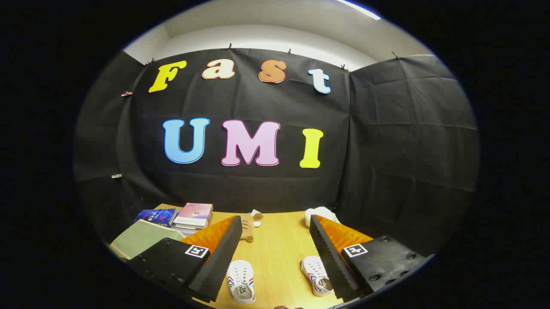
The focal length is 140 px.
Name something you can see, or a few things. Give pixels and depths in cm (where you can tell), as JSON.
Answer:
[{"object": "blue book", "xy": [157, 216]}, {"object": "small tan plush toy", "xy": [249, 227], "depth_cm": 56.4}, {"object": "wooden table", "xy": [275, 253], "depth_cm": 43.9}, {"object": "greenish flat box", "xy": [141, 240]}]

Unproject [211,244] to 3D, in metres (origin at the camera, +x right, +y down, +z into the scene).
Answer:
(-0.050, 0.073, 0.078)

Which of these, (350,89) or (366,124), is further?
(350,89)

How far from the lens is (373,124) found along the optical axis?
80.1 cm

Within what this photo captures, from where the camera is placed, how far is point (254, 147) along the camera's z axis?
0.849 meters

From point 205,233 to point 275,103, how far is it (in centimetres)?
91.3

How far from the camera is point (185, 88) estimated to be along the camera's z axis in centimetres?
69.7

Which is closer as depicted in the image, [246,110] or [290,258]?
[290,258]

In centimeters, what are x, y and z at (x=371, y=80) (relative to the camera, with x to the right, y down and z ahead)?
(73.5, -72.7, 76.1)

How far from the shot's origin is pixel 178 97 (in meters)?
0.691

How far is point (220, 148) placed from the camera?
31.60 inches

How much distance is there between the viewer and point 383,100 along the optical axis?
70.3cm

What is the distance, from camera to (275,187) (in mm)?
896

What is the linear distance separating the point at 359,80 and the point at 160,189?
1895mm

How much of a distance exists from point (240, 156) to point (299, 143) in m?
0.386

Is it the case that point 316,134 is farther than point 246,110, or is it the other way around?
point 316,134

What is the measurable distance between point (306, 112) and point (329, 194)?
2.337 feet

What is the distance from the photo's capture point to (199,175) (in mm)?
792
